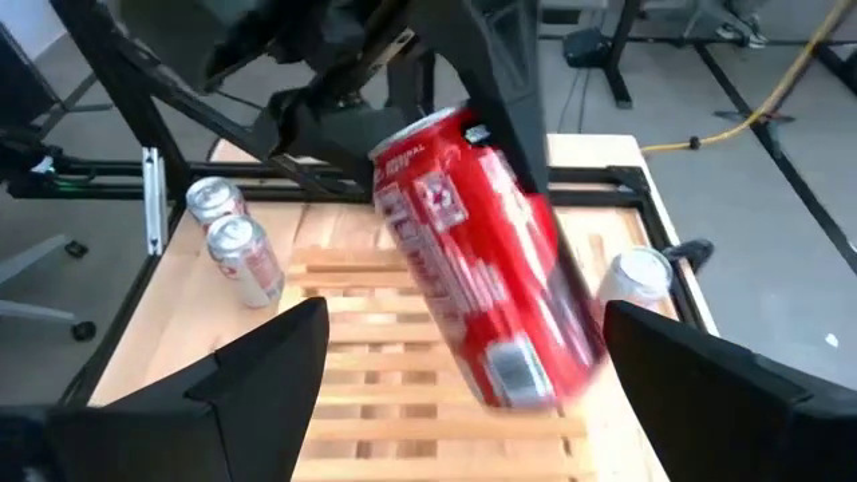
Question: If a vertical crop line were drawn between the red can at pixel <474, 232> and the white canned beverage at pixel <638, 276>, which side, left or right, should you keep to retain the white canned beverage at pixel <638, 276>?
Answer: right

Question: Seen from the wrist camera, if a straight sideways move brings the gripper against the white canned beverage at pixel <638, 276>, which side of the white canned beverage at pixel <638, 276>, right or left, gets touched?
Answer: left

